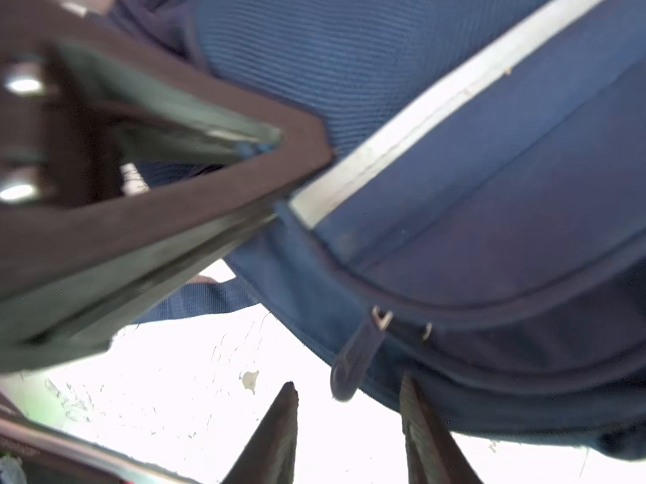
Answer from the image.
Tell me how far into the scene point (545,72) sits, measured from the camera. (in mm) 71 millimetres
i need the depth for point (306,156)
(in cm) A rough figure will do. 8 centimetres
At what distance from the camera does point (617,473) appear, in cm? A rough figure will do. 16 centimetres
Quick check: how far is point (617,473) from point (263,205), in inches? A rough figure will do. 10 inches
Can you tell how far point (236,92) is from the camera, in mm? 80 millimetres
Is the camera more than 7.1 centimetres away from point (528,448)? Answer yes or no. yes
